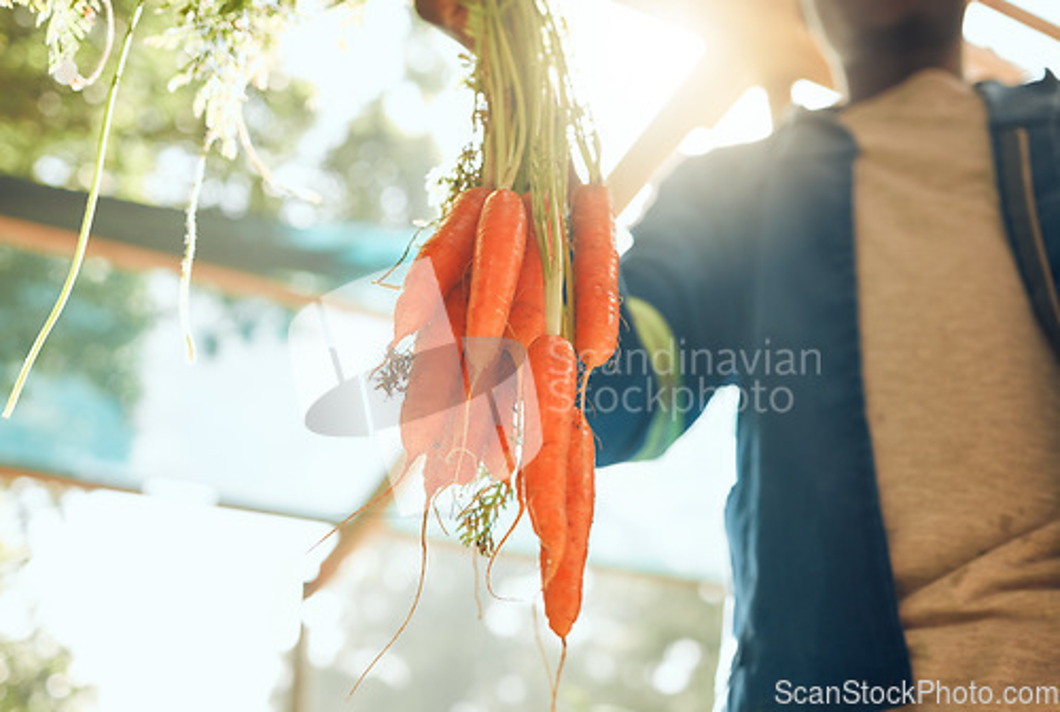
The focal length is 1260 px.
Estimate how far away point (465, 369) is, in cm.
74.1
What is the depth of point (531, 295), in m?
0.809
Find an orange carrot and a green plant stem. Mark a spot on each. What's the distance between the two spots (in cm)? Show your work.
Orange carrot: at (552, 446), depth ≈ 76.8 cm
Green plant stem: at (191, 246), depth ≈ 75.6 cm
Difference across the image ≈ 24.8 cm
Depth difference = 76.8 − 75.6 = 1.2 cm
Distance = √(difference across the image² + depth difference²) = √(24.8² + 1.2²) = 24.8 cm
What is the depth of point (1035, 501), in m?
1.008
